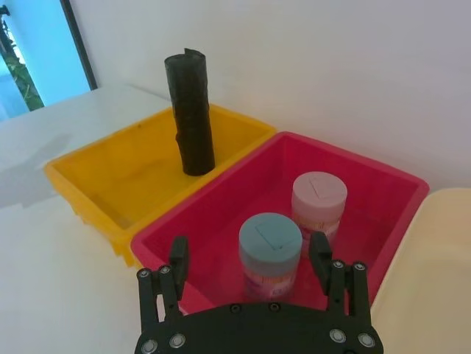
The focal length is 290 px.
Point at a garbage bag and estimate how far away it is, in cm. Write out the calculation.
Location: (190, 110)
Edges: (174, 114), (209, 109)
Span in pixels = sqrt((209 - 174)^2 + (114 - 109)^2) = 35 px
True span: about 4.3 cm
Depth = focal length * true span / span in pixels = 290 * 4.3 / 35 = 35.6 cm
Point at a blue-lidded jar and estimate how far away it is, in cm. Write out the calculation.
Location: (270, 248)
Edges: (240, 255), (299, 255)
Span in pixels = 299 - 240 = 59 px
True span: about 4.4 cm
Depth = focal length * true span / span in pixels = 290 * 4.4 / 59 = 21.6 cm
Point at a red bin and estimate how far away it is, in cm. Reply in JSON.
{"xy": [397, 185], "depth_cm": 29.1}
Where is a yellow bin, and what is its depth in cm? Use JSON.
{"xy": [80, 181], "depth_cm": 36.7}
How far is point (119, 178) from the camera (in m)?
0.406
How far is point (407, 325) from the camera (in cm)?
24.3
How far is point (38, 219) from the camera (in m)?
0.358
